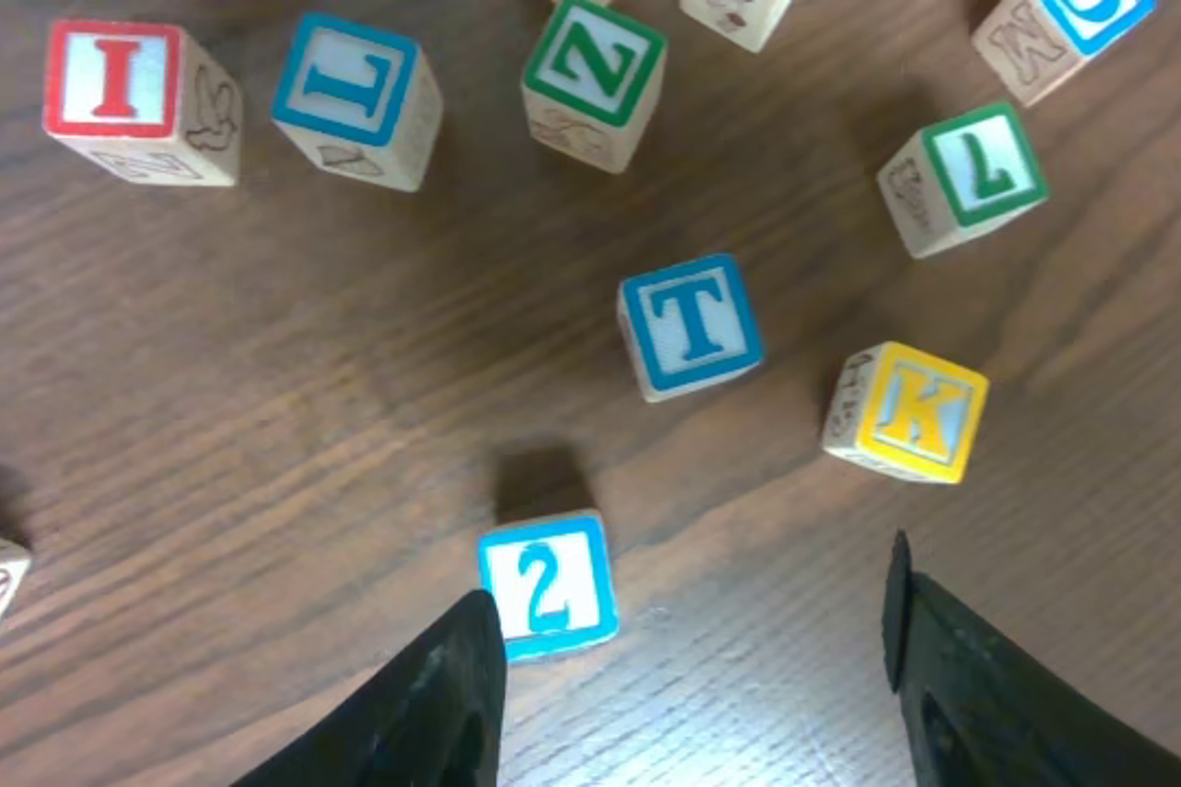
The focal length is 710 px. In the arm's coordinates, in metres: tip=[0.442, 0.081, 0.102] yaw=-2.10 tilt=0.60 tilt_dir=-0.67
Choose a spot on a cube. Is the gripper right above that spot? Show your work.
Cube: pixel (910, 401)
Where the gripper would land: (646, 575)
Gap right in the picture ≈ 0.066 m
Gap up in the picture ≈ 0.046 m
Picture right, in the arm's axes = (cos(yaw), sin(yaw)) = (cos(-2.10), sin(-2.10)) = (-0.505, -0.863)
Picture up, in the arm's axes = (-sin(yaw), cos(yaw)) = (0.863, -0.505)
Move = gap right · picture right + gap up · picture up = 0.066 · (-0.505, -0.863) + 0.046 · (0.863, -0.505) = (0.006, -0.080) m
Target = tip + move = (0.442, 0.081) + (0.006, -0.080) = (0.448, 0.001) m
Length of the move = √(0.006² + (-0.080)²) = 0.080 m
Lined up (within 0.02 m)? 0.080 ≥ 0.02, so no
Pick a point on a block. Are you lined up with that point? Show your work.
Block: pixel (143, 106)
Where the gripper would land: (646, 575)
Gap right in the picture ≈ -0.124 m
Gap up in the picture ≈ 0.114 m
Picture right, in the arm's axes = (cos(yaw), sin(yaw)) = (cos(-2.10), sin(-2.10)) = (-0.505, -0.863)
Picture up, in the arm's axes = (-sin(yaw), cos(yaw)) = (0.863, -0.505)
Move = gap right · picture right + gap up · picture up = -0.124 · (-0.505, -0.863) + 0.114 · (0.863, -0.505) = (0.161, 0.049) m
Target = tip + move = (0.442, 0.081) + (0.161, 0.049) = (0.603, 0.130) m
Length of the move = √(0.161² + 0.049²) = 0.168 m
Lined up (within 0.02 m)? 0.168 ≥ 0.02, so no
